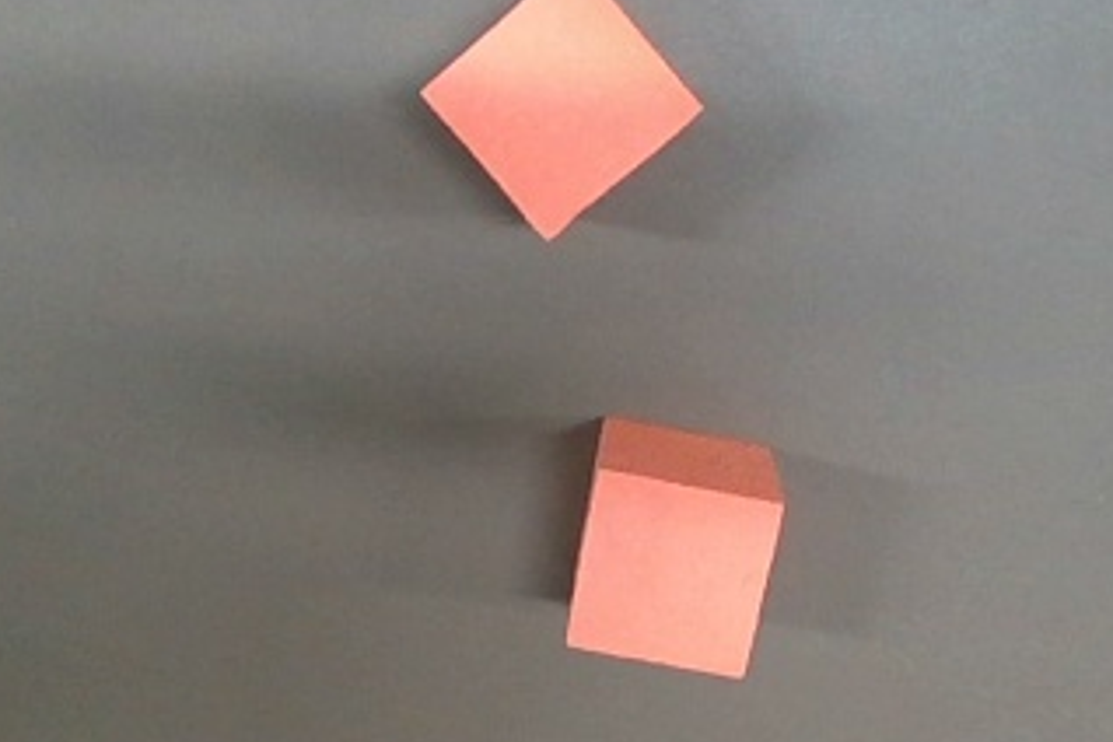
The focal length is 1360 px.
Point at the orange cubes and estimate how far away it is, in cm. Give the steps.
Pixel: (673, 544)
Edge pixels: (582, 531), (772, 566)
Size in pixels = √((772 - 582)² + (566 - 531)²) = 193 px
Physical size ≈ 6.0 cm
Depth = focal length × physical size / size in pixels = 1360 × 6.0 / 193 = 42.3 cm
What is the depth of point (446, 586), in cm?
49.8
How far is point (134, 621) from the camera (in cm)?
50.8
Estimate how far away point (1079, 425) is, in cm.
47.1
